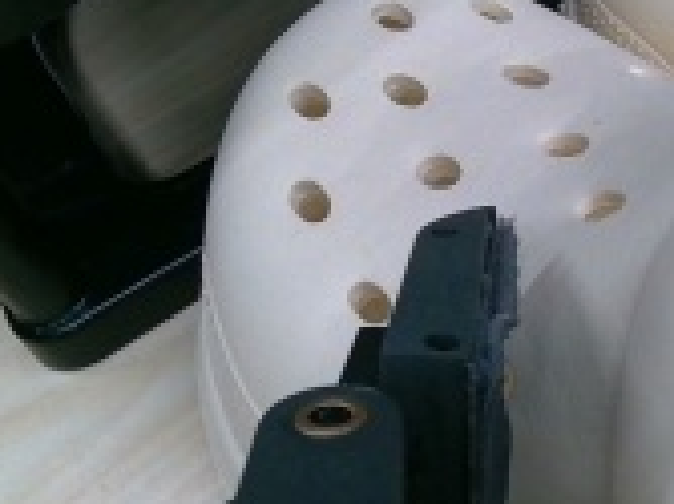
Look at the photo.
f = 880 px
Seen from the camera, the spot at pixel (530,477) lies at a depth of 88 mm.
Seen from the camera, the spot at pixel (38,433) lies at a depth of 214 mm.
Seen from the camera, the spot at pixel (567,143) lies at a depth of 122 mm.
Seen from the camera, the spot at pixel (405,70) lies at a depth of 152 mm.
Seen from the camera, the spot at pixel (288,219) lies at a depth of 134 mm.
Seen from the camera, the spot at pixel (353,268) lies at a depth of 122 mm.
